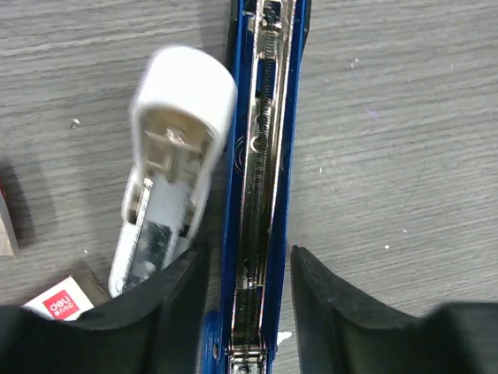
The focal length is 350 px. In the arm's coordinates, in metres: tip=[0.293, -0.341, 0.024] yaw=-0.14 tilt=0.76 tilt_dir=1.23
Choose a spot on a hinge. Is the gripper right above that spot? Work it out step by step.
Hinge: pixel (249, 255)
Going straight down, the gripper lands at: (248, 251)
Offset right in the image ≈ -0.003 m
Offset up in the image ≈ 0.004 m
Image right, in the arm's axes = (cos(yaw), sin(yaw)) = (cos(-0.14), sin(-0.14)) = (0.990, -0.140)
Image up, in the arm's axes = (-sin(yaw), cos(yaw)) = (0.140, 0.990)
Move = offset right * image right + offset up * image up = -0.003 * (0.990, -0.140) + 0.004 * (0.140, 0.990) = (-0.002, 0.004) m
Target = tip + move = (0.293, -0.341) + (-0.002, 0.004) = (0.291, -0.337) m
Length of the move = sqrt((-0.002)^2 + 0.004^2) = 0.004 m
Lined up (within 0.02 m)? 0.004 < 0.02, so yes
